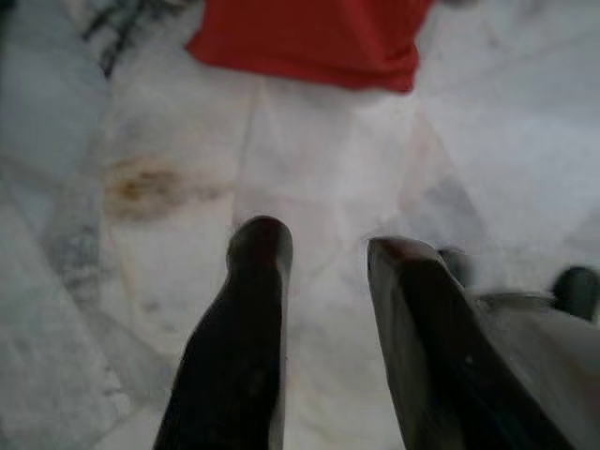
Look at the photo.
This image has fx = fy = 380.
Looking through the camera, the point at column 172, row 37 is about 64.9 cm away.
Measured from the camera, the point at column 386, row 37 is 47.1 cm away.
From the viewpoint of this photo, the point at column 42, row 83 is 75.9 cm away.
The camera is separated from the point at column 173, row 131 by 66.5 cm.
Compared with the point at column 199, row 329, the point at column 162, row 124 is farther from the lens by 60.3 cm.
